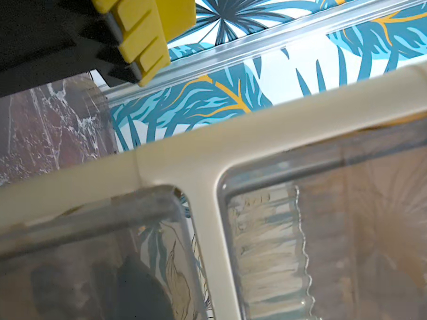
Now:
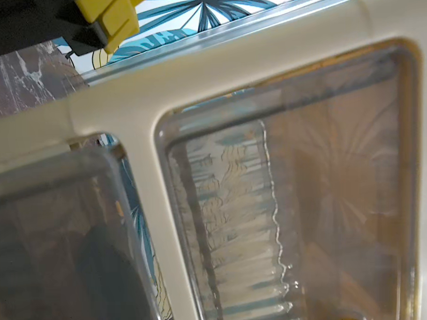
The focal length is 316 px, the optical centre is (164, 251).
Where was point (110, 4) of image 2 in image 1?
[147, 45]
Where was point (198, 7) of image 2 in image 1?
[217, 23]
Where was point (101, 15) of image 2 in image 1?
[138, 56]
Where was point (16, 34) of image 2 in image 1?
[54, 70]
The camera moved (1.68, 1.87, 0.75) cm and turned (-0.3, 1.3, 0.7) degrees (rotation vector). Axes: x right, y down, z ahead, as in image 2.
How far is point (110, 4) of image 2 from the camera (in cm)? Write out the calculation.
Match in image 1: (147, 45)
Lens distortion: small, but non-square pixels can throw off triangulation
Estimated depth: about 19.8 cm
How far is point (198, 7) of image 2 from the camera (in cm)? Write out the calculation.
Match in image 1: (217, 23)
Lens distortion: small, but non-square pixels can throw off triangulation
Estimated depth: about 60.1 cm
